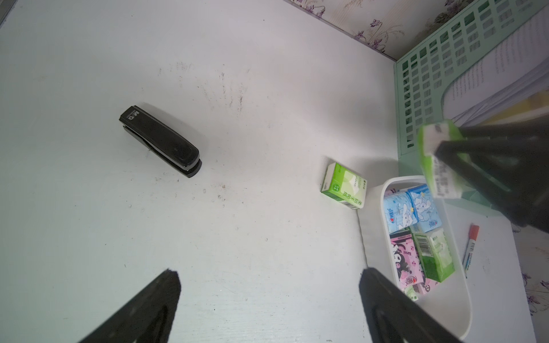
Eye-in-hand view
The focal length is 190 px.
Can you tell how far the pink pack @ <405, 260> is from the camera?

Roughly 11.8 in

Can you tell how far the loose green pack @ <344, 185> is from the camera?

Roughly 13.0 in

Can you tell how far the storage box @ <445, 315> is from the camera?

Roughly 13.5 in

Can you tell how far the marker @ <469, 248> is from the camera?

Roughly 17.8 in

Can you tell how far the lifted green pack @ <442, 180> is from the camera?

Roughly 7.7 in

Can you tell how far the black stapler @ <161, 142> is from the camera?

Roughly 9.2 in

